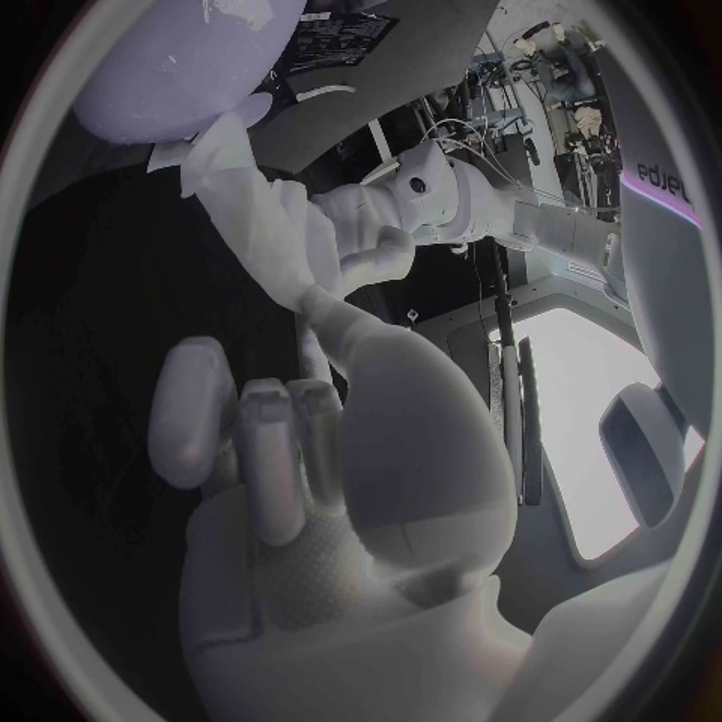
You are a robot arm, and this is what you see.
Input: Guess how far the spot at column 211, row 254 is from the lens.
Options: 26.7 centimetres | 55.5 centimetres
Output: 55.5 centimetres
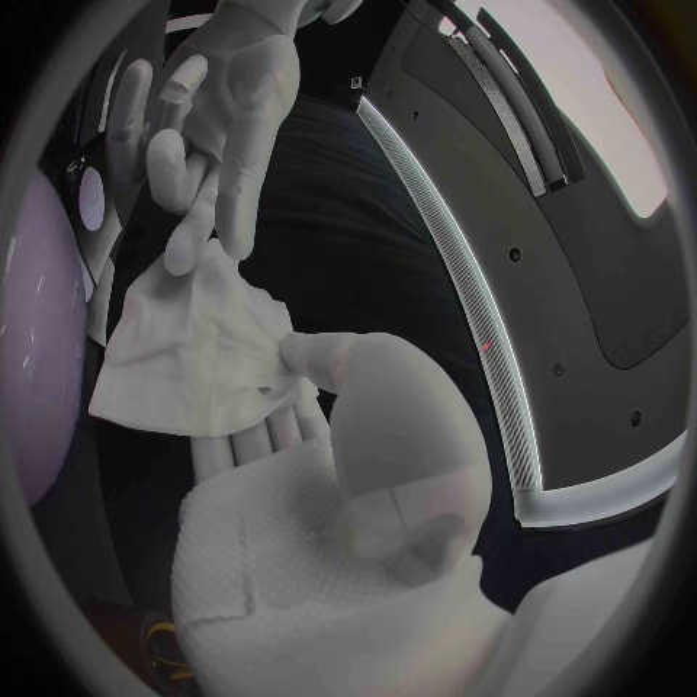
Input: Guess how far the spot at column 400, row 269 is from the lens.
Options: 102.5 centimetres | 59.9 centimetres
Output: 102.5 centimetres
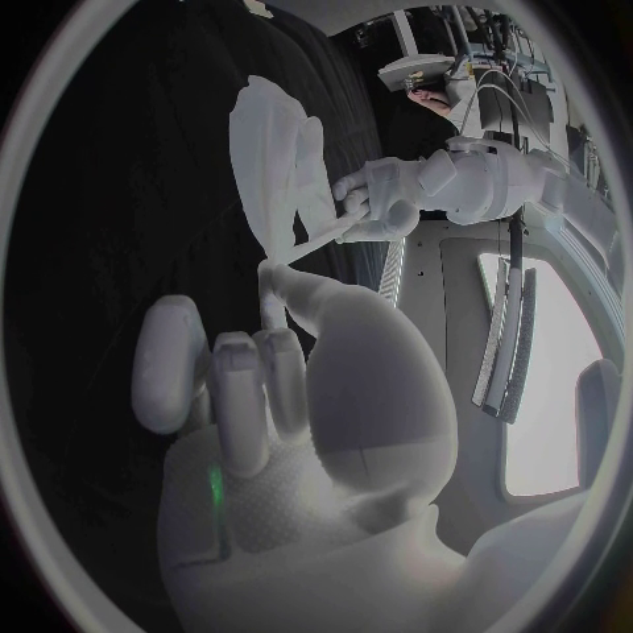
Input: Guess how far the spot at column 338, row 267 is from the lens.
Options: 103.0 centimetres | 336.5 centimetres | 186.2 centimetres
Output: 103.0 centimetres
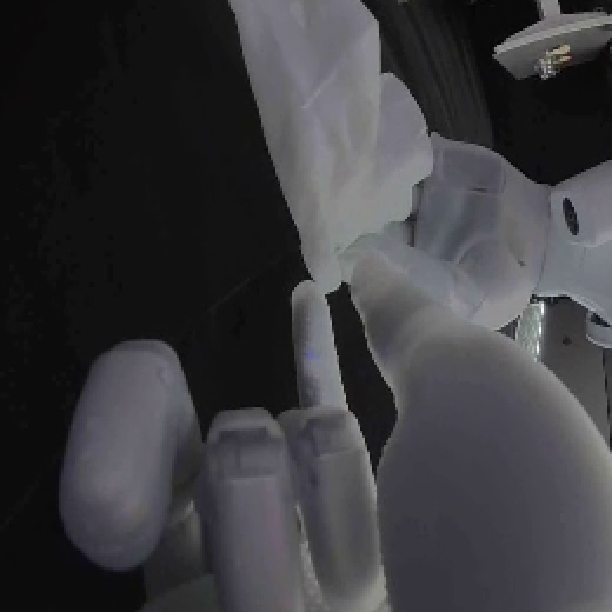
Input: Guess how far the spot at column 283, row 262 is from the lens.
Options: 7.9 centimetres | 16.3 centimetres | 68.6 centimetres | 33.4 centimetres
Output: 68.6 centimetres
